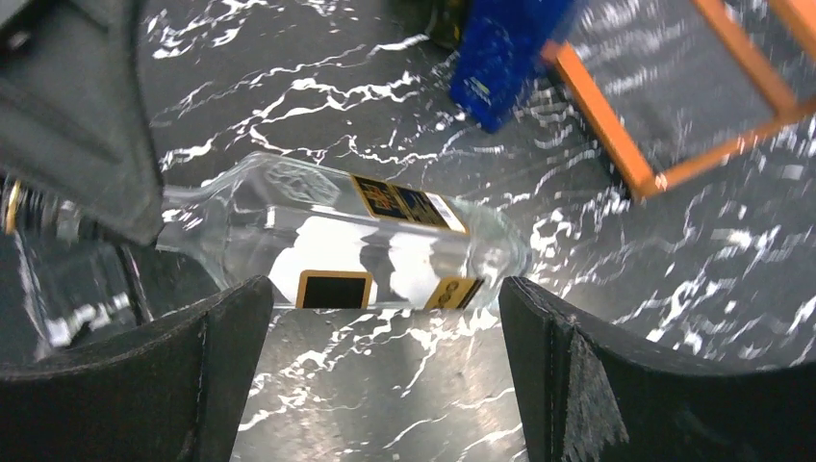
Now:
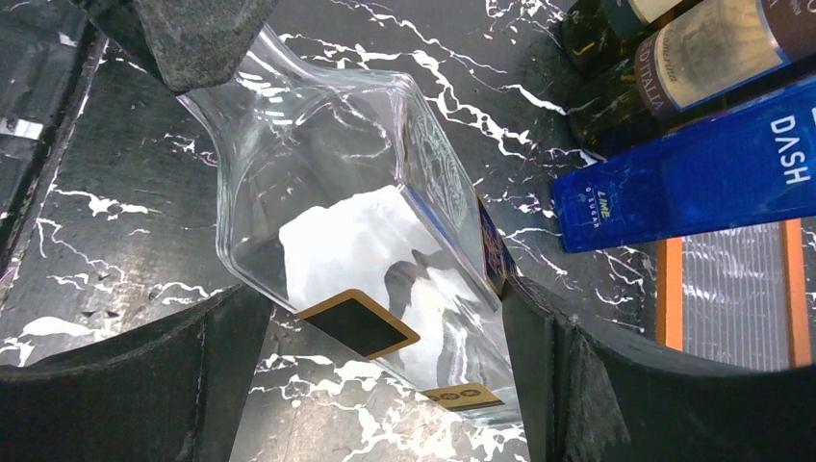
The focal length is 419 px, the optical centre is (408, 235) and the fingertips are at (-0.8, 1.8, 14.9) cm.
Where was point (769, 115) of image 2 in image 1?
out of view
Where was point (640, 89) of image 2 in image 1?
out of view
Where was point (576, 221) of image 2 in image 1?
[480, 107]
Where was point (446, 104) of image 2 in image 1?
[336, 100]
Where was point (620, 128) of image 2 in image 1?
[468, 6]
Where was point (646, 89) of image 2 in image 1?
out of view
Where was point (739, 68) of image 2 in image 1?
out of view
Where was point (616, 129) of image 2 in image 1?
[467, 9]
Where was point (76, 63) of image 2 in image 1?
[117, 249]
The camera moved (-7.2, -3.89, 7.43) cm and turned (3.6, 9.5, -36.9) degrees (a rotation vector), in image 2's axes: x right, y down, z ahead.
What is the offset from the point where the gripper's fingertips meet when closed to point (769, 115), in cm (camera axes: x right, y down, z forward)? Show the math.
In image 1: out of view, so can't triangulate
Depth ≈ 18.9 cm
Right of the camera ≈ 16.5 cm
Down from the camera ≈ -5.5 cm
Offset = (right, down, depth) - fingertips = (16.5, -5.5, 18.9) - (-0.8, 1.8, 14.9) = (17.3, -7.3, 4.0) cm
Between the fingers? no
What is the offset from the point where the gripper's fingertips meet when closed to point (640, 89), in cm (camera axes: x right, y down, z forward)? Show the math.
In image 1: out of view, so can't triangulate
Depth ≈ 27.5 cm
Right of the camera ≈ 15.4 cm
Down from the camera ≈ -9.7 cm
Offset = (right, down, depth) - fingertips = (15.4, -9.7, 27.5) - (-0.8, 1.8, 14.9) = (16.2, -11.5, 12.6) cm
Between the fingers? no
